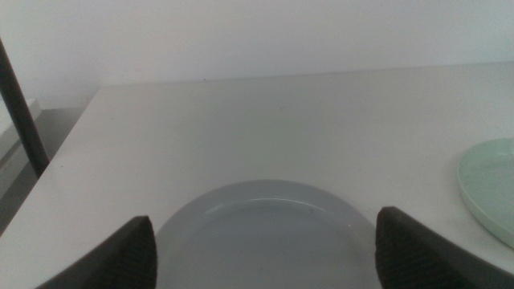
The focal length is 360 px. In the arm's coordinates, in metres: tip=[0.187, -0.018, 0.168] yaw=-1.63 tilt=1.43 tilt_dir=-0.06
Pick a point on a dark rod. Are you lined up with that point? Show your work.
Dark rod: at (11, 92)
Spot straight below the gripper: below the picture
Gap right in the picture ≈ -0.262 m
Gap up in the picture ≈ 0.278 m
Picture right, in the arm's axes = (cos(yaw), sin(yaw)) = (cos(-1.63), sin(-1.63)) = (-0.059, -0.998)
Picture up, in the arm's axes = (-sin(yaw), cos(yaw)) = (0.998, -0.059)
Move = gap right × picture right + gap up × picture up = -0.262 × (-0.059, -0.998) + 0.278 × (0.998, -0.059) = (0.293, 0.245) m
Target = tip + move = (0.187, -0.018) + (0.293, 0.245) = (0.480, 0.227) m
Distance to move = √(0.293² + 0.245²) = 0.382 m
Lined up (within 0.02 m)? 0.382 ≥ 0.02, so no
